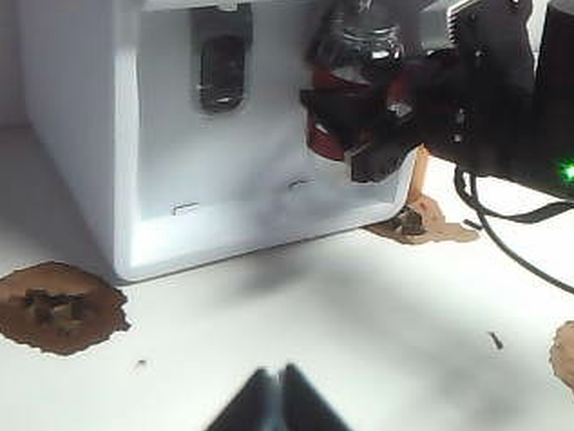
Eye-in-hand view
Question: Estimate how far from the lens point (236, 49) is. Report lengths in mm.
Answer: Approximately 529 mm.

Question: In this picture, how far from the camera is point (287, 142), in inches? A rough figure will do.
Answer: Approximately 26 in.

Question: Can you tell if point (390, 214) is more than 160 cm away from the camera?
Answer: No.

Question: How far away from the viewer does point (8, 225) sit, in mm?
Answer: Approximately 659 mm.

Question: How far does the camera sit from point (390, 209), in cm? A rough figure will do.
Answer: Approximately 70 cm.

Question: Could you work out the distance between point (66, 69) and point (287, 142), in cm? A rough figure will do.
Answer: Approximately 18 cm.

